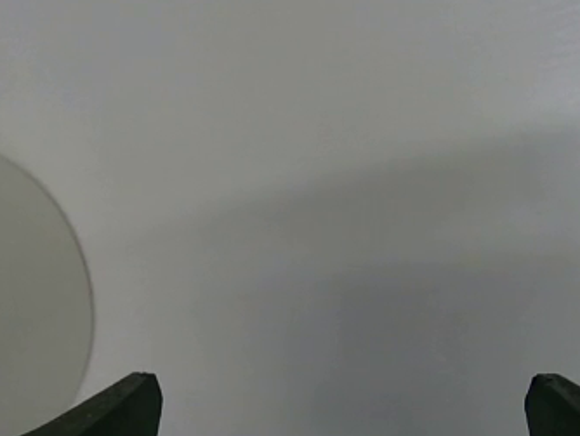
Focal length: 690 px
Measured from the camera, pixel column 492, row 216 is 26 cm away.
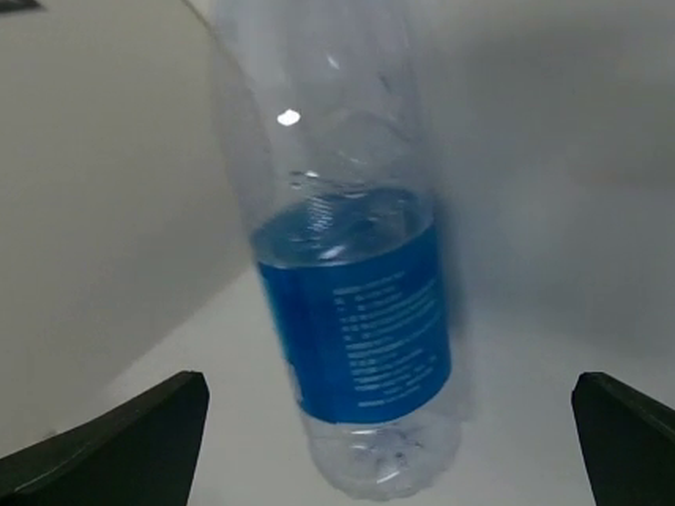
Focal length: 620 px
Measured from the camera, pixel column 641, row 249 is 18 cm away.
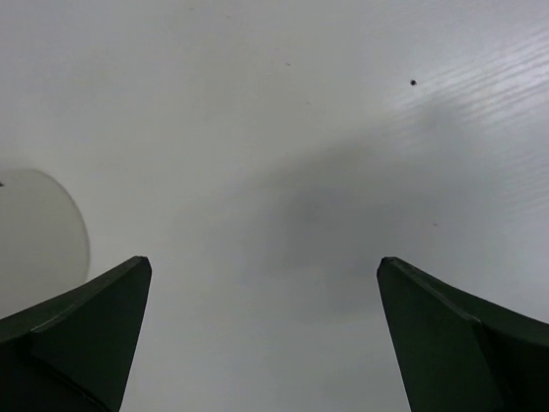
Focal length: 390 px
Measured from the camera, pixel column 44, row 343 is 8 cm away.
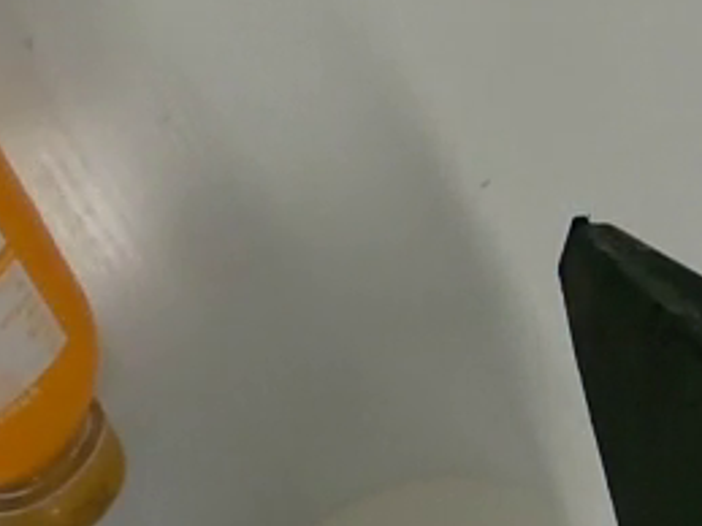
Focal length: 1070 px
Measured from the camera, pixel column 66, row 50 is 28 cm away.
